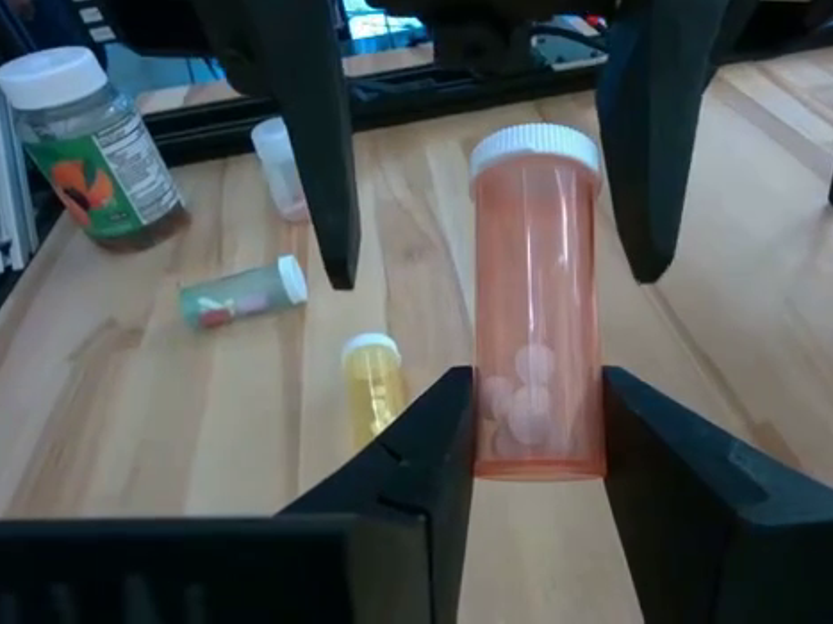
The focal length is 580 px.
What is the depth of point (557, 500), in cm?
22.3
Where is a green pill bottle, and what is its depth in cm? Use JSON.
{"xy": [243, 293], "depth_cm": 31.3}
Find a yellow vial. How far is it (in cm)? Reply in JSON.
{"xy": [370, 378], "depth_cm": 26.0}
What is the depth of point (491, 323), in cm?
9.7
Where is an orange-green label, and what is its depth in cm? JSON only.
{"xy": [86, 143], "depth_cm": 33.0}
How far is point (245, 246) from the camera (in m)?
0.370
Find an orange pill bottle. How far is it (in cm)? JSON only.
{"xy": [536, 346], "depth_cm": 9.2}
